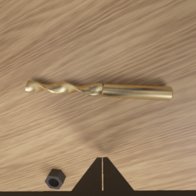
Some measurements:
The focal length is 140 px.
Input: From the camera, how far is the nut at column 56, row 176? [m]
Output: 0.156 m, roughly.
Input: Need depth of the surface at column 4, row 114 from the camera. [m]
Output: That's 0.150 m.
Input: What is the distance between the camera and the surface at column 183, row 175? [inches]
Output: Looks like 5.7 in.
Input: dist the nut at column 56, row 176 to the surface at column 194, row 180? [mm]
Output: About 149 mm apart.
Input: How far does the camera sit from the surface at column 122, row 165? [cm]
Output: It's roughly 15.0 cm from the lens.
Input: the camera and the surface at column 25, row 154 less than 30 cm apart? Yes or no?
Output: Yes
